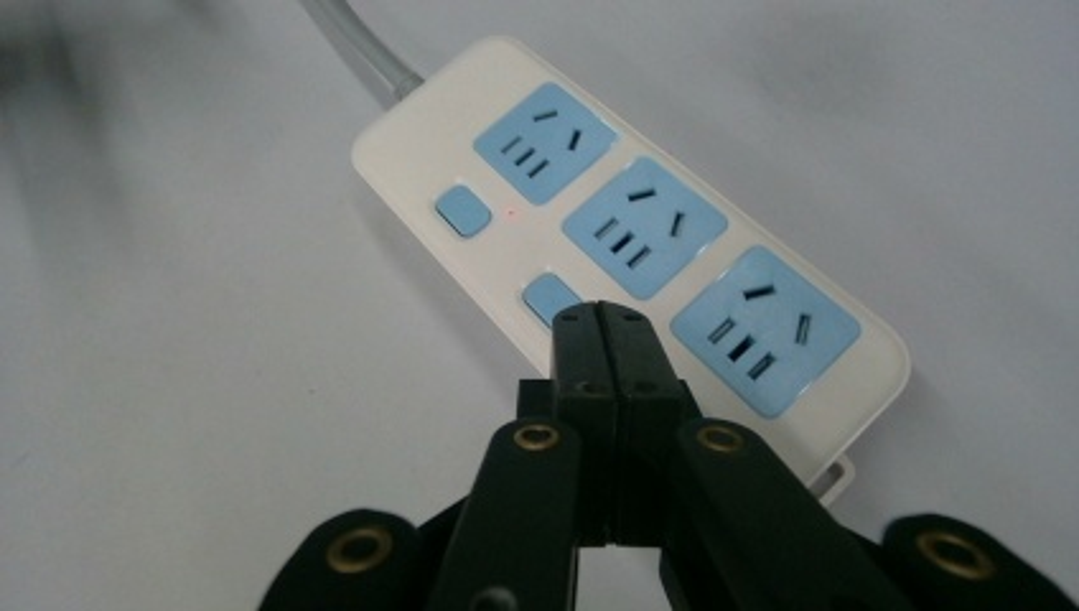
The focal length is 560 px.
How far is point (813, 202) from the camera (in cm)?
17.9
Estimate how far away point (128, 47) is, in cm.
26.9
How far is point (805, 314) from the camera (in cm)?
13.7
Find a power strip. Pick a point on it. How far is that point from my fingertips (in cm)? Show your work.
Where the fingertips would meet: at (582, 337), depth ≈ 11.2 cm
Power strip: at (556, 210), depth ≈ 16.0 cm
Forward = object depth - fingertip depth = 16.0 - 11.2 = 4.8 cm
Right of the fingertips ≈ -0.4 cm
Down from the fingertips ≈ -3.4 cm
Straight-line distance = √(forward² + right² + down²) = √(4.8² + (-0.4)² + (-3.4)²) = 5.9 cm
